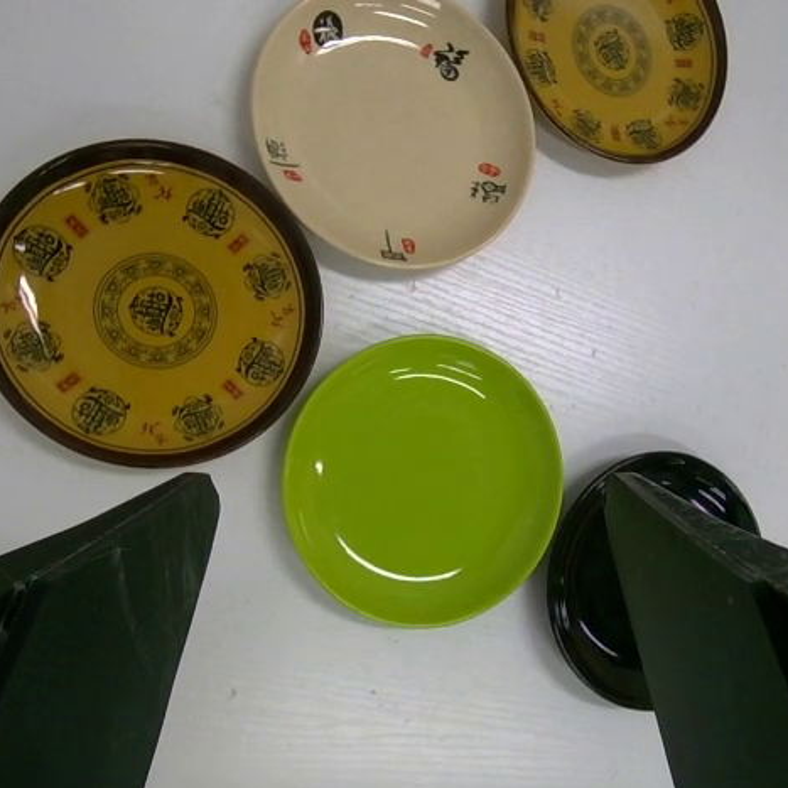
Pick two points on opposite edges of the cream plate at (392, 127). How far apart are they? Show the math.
Actual span: about 14.9 cm
Opposite edges: (253, 135), (535, 135)
Span in pixels = 535 - 253 = 282 px
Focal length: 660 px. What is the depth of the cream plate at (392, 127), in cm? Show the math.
Distance from the camera = focal length * actual span / span in pixels = 660 * 14.9 / 282 = 34.9 cm
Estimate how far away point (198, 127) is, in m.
0.322
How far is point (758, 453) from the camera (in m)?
0.424
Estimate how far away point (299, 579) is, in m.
0.335
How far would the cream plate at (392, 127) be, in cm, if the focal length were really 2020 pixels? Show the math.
Distance from the camera = focal length * actual span / span in pixels = 2020 * 14.9 / 282 = 106.7 cm
